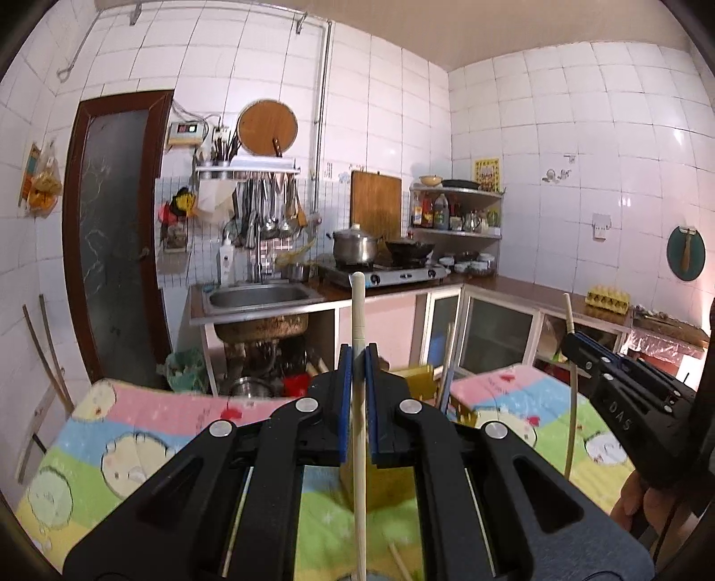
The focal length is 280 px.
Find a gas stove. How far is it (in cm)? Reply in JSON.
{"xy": [380, 275], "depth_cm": 138.6}
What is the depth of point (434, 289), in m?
1.52
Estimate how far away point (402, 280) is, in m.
1.46
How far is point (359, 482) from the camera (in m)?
0.10
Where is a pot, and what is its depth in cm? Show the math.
Position in the image: (353, 246)
Edges: (332, 254), (377, 239)
Apparent size = sqrt((377 - 332)^2 + (254 - 239)^2) = 47 px
Physical size ≈ 24.8 cm
Depth = focal length * physical size / apparent size = 280 * 24.8 / 47 = 147.7 cm
